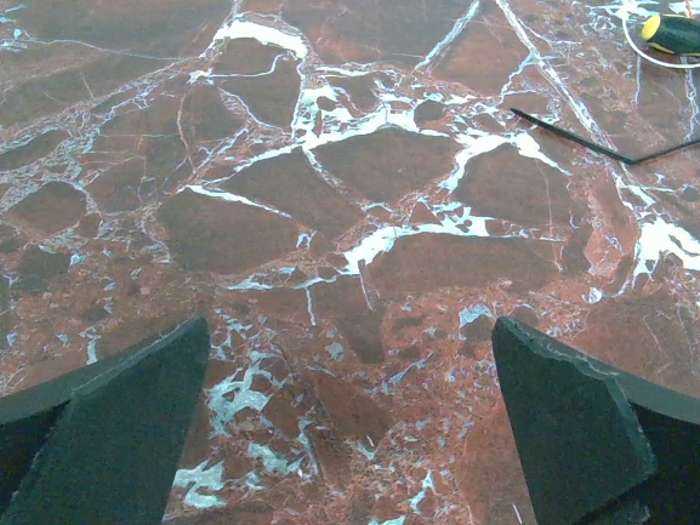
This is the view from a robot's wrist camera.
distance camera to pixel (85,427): 8 cm
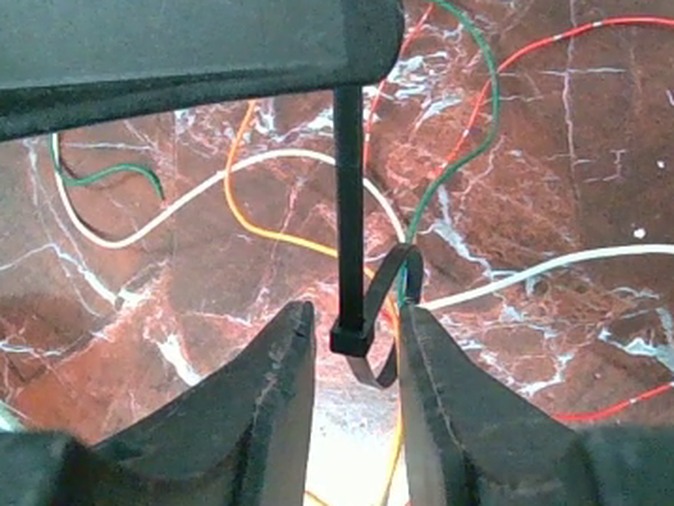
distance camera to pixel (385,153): 29 cm
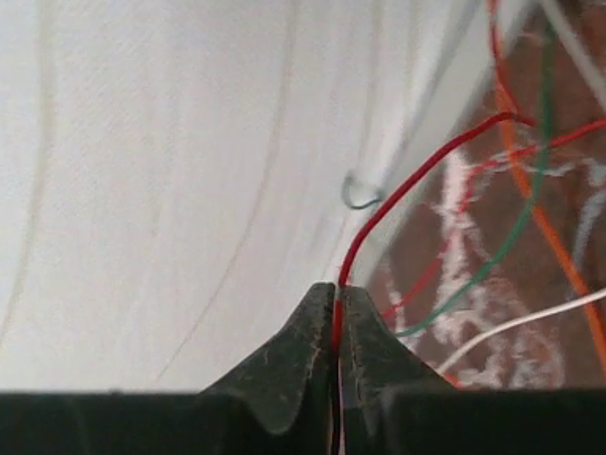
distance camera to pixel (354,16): 20 cm
